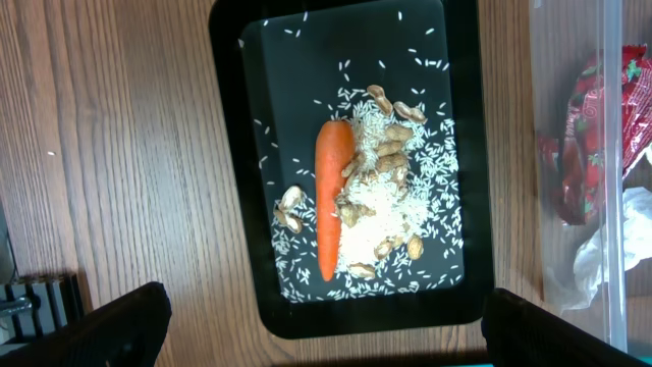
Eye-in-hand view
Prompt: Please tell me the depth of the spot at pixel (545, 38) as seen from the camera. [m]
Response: 0.261 m

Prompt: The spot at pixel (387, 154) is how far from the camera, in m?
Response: 0.270 m

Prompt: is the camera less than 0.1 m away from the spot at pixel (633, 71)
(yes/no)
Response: No

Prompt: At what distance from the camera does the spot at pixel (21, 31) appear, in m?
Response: 0.282 m

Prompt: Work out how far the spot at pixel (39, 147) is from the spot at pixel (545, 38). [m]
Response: 0.445 m

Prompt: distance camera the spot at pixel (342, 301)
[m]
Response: 0.303 m

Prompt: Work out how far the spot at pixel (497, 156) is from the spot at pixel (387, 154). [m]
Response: 0.095 m

